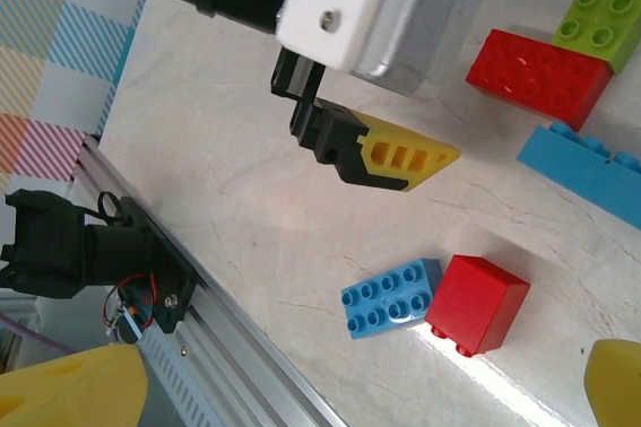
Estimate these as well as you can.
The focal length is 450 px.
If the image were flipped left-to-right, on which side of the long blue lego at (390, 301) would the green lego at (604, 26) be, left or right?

left

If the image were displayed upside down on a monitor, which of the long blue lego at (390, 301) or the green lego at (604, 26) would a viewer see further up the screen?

the long blue lego

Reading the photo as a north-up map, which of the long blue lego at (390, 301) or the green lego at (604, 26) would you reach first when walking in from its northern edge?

the green lego

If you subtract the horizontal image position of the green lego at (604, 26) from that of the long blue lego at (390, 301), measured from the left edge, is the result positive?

no

